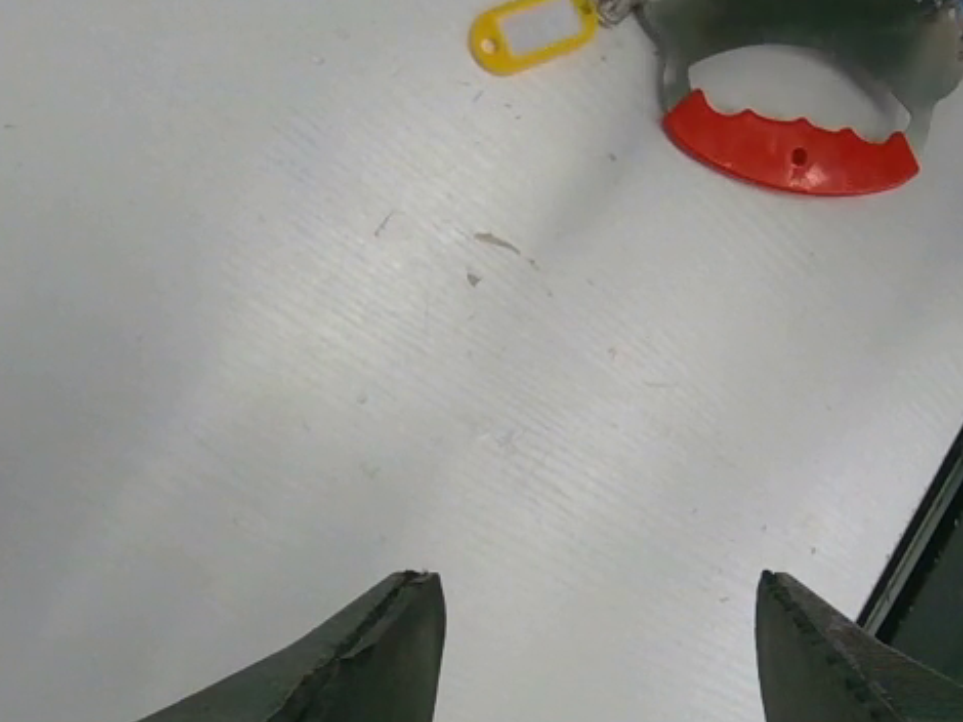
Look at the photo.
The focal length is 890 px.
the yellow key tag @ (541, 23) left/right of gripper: left
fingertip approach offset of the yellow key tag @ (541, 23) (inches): 10.0
